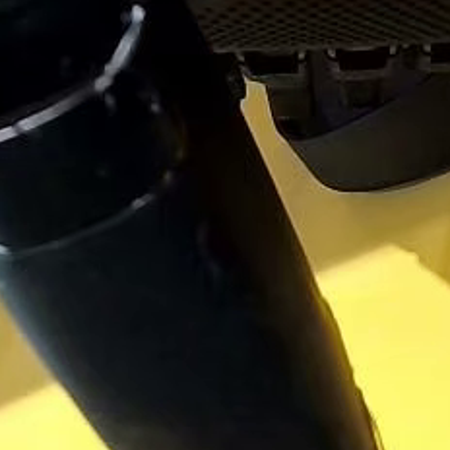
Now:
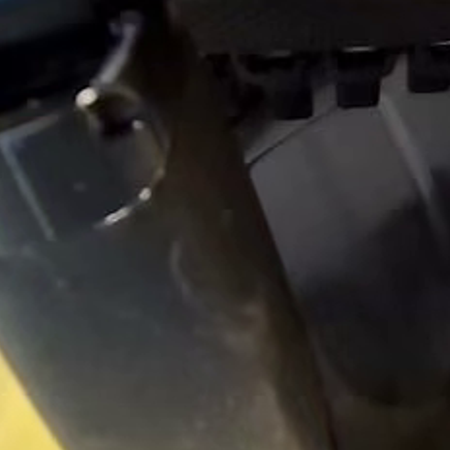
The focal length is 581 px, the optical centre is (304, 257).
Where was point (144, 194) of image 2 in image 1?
on the gripper
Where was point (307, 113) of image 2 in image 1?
on the gripper
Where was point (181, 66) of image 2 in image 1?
on the gripper
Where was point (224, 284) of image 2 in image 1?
on the gripper
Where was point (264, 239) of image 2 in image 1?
on the gripper
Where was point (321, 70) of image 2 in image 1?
on the gripper
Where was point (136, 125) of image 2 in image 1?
on the gripper
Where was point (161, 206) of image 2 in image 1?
on the gripper
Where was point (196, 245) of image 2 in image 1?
on the gripper
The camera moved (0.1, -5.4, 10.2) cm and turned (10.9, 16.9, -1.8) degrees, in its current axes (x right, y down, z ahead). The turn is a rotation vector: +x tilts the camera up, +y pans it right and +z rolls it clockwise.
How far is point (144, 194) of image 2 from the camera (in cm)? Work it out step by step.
Same point in image 1: it moves with the camera, so can't triangulate
Depth ≈ 5.6 cm
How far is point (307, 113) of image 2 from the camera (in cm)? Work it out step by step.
Same point in image 1: it moves with the camera, so can't triangulate
Depth ≈ 11.3 cm
